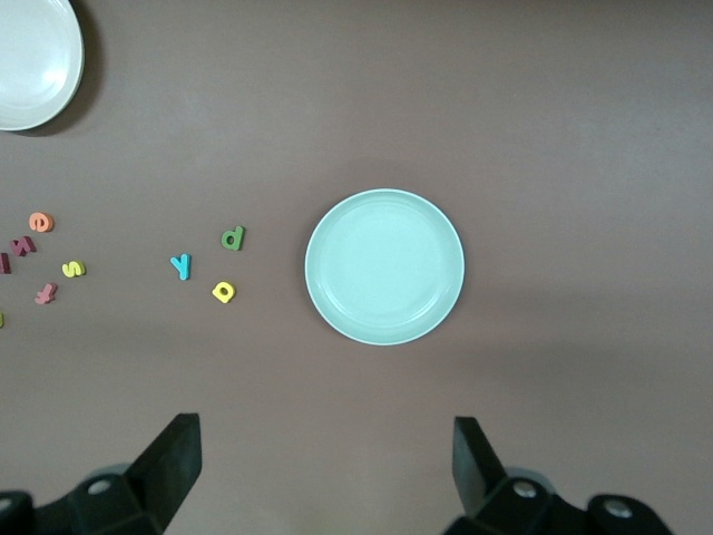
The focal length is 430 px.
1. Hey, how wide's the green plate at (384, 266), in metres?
It's about 0.201 metres across.
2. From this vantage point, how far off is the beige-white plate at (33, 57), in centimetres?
About 52.8 centimetres from the camera.
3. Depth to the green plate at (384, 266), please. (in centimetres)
It's roughly 56.0 centimetres from the lens.
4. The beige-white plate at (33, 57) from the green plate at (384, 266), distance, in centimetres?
About 50.7 centimetres.
